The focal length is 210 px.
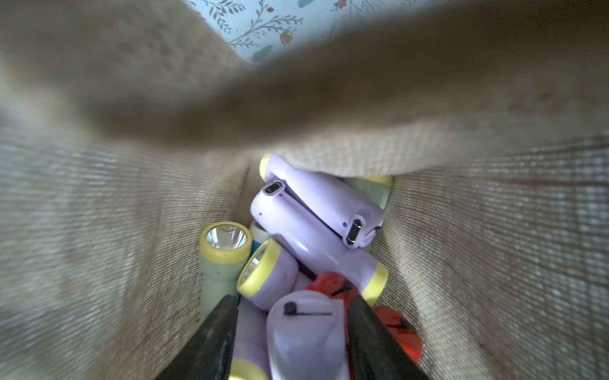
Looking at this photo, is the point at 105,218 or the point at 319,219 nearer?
the point at 105,218

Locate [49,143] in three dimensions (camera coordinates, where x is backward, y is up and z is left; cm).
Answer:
(-6.5, 1.2, 7.6)

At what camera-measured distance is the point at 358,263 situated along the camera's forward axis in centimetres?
15.3

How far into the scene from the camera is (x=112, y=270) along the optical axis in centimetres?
10.3

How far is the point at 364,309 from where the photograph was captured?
8.1 cm

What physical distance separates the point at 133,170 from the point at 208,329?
74 mm

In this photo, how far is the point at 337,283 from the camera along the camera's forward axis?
0.135m

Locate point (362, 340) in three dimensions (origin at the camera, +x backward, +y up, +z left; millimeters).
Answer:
(-76, -51, -23)

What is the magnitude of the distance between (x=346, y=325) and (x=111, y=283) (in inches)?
4.42

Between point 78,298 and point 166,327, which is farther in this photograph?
point 166,327

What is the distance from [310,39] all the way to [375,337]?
290mm

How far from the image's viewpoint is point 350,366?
0.273ft

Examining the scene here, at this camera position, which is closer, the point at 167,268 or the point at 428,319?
the point at 428,319

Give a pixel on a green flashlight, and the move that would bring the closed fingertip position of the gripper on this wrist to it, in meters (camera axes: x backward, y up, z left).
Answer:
[221,260], offset (-0.080, -0.006, 0.062)

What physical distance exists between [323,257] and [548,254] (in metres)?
0.110

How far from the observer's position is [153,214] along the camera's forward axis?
0.403 feet

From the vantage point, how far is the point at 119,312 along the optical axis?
0.113m

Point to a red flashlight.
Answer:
[395, 328]

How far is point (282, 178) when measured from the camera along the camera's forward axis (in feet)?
0.615

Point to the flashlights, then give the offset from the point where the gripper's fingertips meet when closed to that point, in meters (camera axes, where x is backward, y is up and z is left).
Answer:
[316, 224], offset (-0.074, 0.023, -0.015)

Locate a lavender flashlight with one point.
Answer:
(303, 336)
